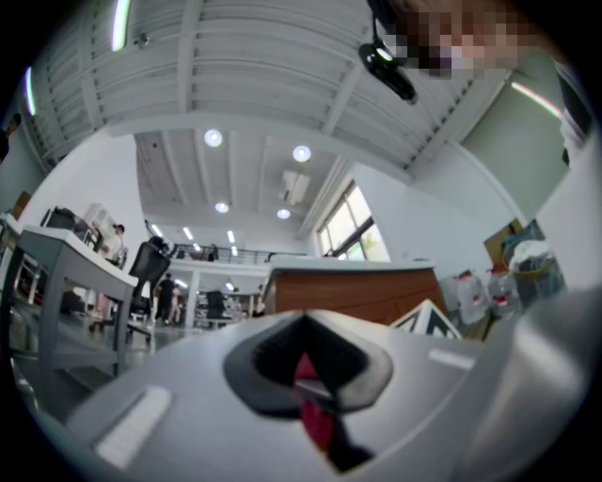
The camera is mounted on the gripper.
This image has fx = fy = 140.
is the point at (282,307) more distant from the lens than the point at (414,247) No.
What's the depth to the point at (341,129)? I'd say 1.67 metres.
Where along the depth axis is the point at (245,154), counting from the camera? Estimated at 4.71 metres.
